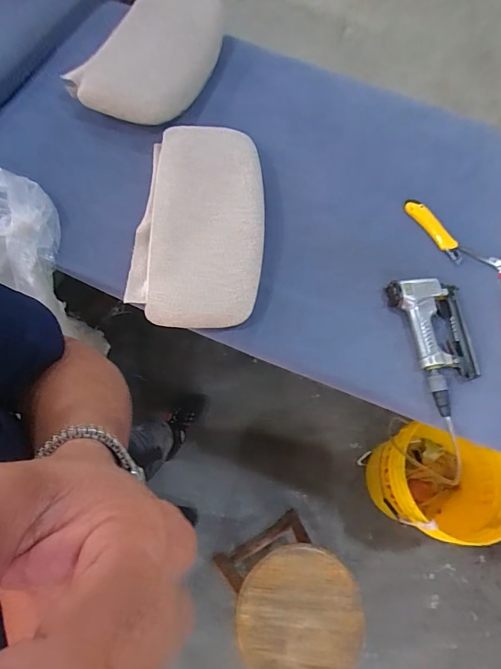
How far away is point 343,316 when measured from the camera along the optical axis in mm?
790

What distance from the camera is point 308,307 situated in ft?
2.616

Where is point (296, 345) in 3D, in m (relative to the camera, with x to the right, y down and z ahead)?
(0.085, 0.021, 0.765)

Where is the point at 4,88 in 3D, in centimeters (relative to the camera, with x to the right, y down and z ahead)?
(-55.6, -55.6, 93.0)

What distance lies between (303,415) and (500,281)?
830 mm

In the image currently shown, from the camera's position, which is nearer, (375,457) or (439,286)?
(439,286)

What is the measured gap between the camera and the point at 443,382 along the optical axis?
0.725 m

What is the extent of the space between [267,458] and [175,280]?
3.022 ft

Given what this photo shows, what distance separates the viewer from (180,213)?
0.797 meters

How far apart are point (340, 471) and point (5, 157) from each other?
132.1cm

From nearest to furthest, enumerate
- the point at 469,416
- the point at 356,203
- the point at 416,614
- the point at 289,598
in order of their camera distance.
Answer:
the point at 469,416 < the point at 289,598 < the point at 356,203 < the point at 416,614

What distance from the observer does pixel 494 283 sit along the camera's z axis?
2.670 feet

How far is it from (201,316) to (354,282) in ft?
1.056

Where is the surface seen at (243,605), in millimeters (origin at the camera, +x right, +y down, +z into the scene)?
(-14, 565, 856)

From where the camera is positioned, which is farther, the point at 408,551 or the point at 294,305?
the point at 408,551

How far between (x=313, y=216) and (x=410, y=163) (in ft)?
1.042

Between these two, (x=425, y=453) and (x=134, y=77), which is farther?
(x=425, y=453)

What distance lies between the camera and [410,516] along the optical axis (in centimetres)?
107.4

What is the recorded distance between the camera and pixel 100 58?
0.872 m

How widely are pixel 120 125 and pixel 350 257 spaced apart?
1.940 feet

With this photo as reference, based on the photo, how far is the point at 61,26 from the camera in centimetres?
89.9

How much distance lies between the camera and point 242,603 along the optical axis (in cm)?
85.9

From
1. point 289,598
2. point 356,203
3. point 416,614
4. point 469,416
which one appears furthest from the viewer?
point 416,614
